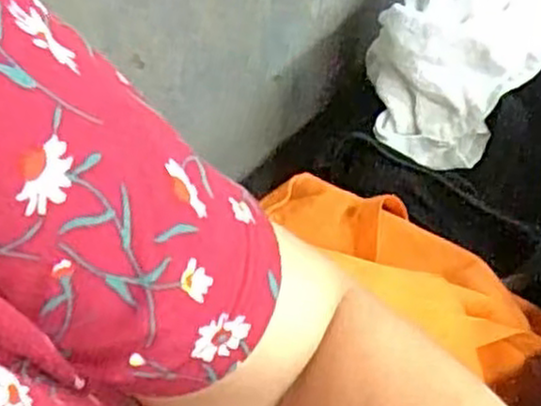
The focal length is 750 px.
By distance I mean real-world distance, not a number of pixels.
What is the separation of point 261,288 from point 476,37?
0.44m

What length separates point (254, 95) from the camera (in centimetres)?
73.6

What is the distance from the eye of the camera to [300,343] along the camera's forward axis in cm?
27.6

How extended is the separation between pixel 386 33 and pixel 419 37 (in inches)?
1.62

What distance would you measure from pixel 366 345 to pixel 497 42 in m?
0.43

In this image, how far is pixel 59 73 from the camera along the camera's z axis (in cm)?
21.0

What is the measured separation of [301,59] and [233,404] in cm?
54.0

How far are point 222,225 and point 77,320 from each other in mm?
51

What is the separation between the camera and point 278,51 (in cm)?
73.8

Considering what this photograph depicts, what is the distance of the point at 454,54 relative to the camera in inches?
24.78

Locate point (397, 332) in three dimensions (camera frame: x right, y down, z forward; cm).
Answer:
(4.9, 4.9, 28.0)

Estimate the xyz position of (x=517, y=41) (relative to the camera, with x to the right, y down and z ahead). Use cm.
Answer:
(21.3, -13.9, 62.4)

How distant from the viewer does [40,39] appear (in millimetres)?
209

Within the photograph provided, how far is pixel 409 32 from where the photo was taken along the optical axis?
0.65m

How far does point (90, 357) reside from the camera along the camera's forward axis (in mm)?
238

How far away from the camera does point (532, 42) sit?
62.4 cm

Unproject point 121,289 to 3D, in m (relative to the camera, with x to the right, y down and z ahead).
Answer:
(-0.040, 0.025, 0.224)

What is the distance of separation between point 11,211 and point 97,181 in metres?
0.02
